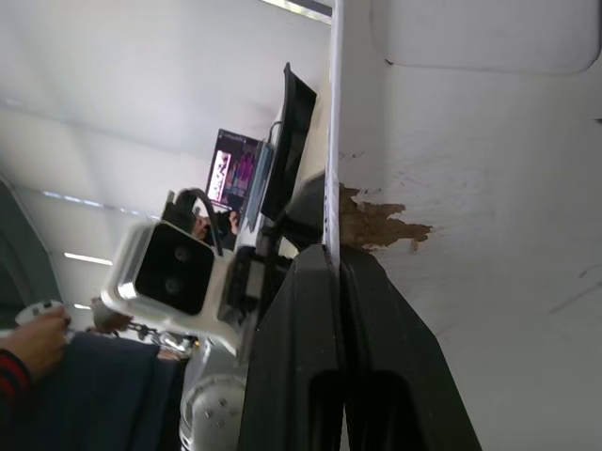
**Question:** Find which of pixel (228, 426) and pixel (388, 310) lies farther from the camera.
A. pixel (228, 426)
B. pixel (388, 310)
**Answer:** A

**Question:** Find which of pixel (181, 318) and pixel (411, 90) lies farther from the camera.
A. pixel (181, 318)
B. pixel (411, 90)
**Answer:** A

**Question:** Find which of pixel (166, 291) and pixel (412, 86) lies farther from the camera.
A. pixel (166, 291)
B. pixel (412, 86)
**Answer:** A

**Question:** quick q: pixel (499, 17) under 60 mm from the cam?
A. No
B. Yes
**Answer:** A

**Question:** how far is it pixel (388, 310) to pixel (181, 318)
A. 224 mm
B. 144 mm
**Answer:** B

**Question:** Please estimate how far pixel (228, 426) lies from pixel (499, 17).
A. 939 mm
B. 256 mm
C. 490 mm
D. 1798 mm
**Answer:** B

